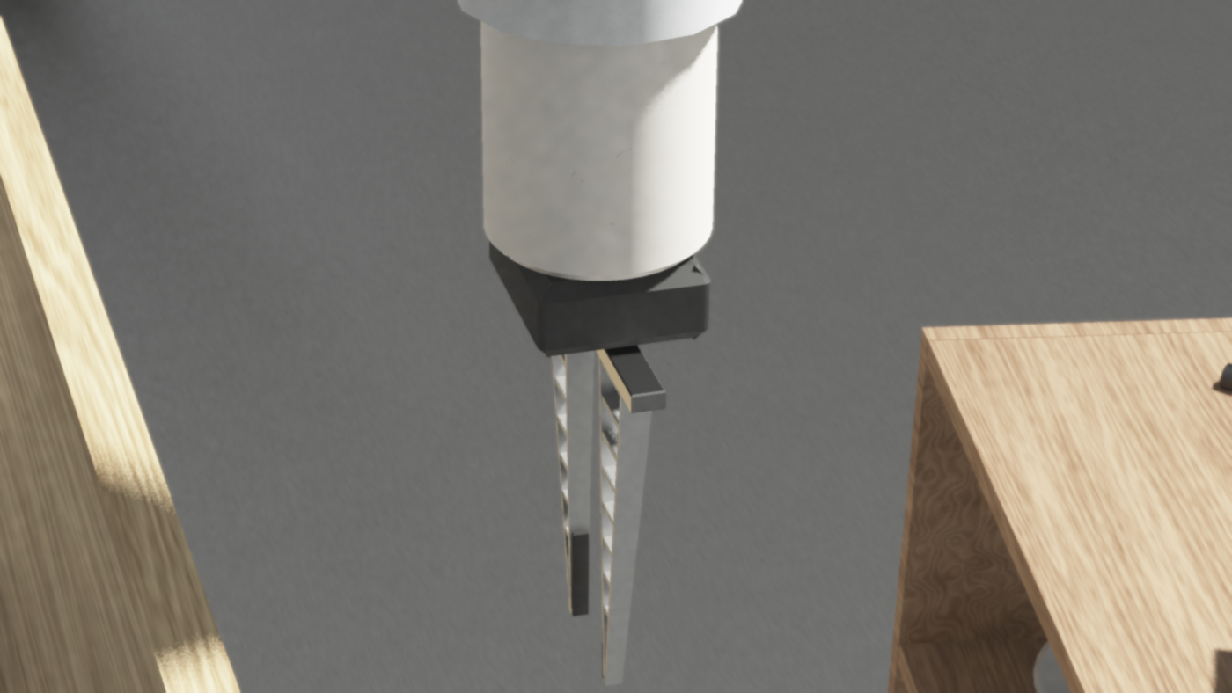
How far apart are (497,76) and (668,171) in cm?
5.4

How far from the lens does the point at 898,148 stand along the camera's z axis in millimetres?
3860

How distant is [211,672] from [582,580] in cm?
14.4

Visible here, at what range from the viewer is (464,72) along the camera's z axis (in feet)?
13.155

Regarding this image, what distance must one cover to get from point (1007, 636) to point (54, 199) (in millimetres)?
826

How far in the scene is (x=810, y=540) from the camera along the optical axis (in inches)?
120.75

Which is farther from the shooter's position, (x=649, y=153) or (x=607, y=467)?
(x=607, y=467)

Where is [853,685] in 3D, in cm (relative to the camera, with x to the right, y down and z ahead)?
(21.4, 30.7, 285.5)

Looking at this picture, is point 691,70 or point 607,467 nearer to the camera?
point 691,70

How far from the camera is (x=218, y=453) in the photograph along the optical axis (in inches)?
124.78

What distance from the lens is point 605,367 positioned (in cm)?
91.1

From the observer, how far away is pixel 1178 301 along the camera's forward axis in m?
3.534

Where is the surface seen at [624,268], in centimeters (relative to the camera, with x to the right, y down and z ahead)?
(0.2, -2.2, 89.1)

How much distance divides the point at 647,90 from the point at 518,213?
55 millimetres

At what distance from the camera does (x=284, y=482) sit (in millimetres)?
3125

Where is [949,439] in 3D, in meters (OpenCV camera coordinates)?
(0.186, 0.052, 1.760)

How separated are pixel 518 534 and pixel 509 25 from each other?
222.1cm

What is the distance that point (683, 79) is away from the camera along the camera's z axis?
2.861 feet

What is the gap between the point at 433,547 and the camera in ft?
9.945

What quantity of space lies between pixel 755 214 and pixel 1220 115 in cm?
68.0
